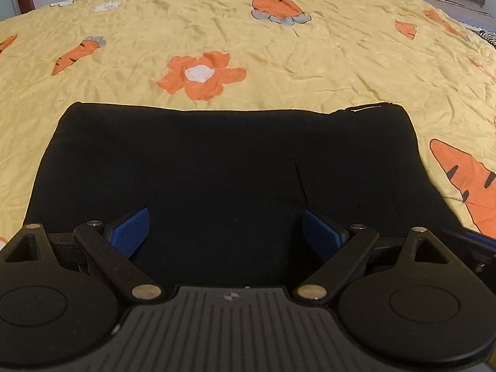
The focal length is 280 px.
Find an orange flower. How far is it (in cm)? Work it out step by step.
Location: (203, 75)
Opposite edges: (156, 82), (246, 71)
Apparent size = √((246 - 156)² + (82 - 71)²) = 91 px
Real size ≈ 9.9 cm
Depth = focal length · real size / apparent size = 280 · 9.9 / 91 = 30.5 cm
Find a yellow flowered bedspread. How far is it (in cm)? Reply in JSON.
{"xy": [323, 41], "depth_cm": 37.5}
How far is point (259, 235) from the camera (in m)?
0.15
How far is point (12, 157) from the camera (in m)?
0.22
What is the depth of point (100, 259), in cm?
7.2
